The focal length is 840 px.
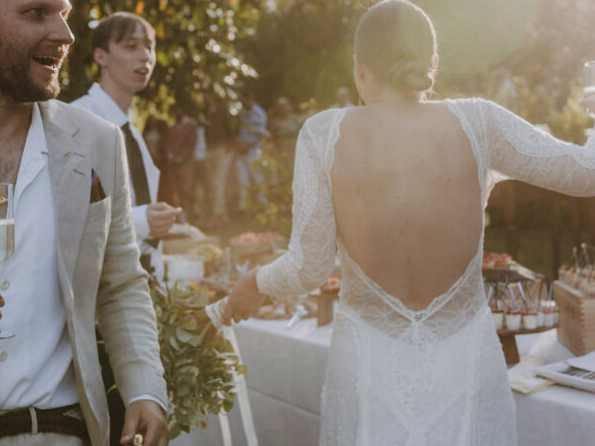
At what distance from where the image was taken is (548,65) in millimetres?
17881

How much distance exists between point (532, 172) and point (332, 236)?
0.60m

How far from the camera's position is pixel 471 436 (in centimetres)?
230

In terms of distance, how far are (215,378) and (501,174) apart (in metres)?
1.27

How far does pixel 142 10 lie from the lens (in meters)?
6.46

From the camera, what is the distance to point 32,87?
1.82 m

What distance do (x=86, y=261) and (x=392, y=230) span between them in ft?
2.85

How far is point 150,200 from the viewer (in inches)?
141

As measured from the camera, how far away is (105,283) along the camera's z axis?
6.75ft

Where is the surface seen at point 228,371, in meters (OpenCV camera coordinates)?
(-0.26, 0.55, 3.10)

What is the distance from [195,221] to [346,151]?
36.9 feet

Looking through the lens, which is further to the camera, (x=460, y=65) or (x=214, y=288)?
(x=460, y=65)

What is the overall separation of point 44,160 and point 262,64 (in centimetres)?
2528

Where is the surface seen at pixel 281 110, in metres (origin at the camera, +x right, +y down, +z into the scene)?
(-0.29, -1.99, 14.67)

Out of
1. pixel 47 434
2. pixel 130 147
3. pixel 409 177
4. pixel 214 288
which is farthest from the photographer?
pixel 214 288

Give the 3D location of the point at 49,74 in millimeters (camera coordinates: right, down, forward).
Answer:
(-556, -333, 1846)

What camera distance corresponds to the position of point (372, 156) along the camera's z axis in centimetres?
234

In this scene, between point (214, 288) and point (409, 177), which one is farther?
point (214, 288)

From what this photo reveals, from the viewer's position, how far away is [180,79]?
6849mm

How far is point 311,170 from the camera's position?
239cm

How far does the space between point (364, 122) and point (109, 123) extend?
74 cm

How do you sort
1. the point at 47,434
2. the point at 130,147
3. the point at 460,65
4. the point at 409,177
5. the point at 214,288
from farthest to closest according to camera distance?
the point at 460,65, the point at 214,288, the point at 130,147, the point at 409,177, the point at 47,434
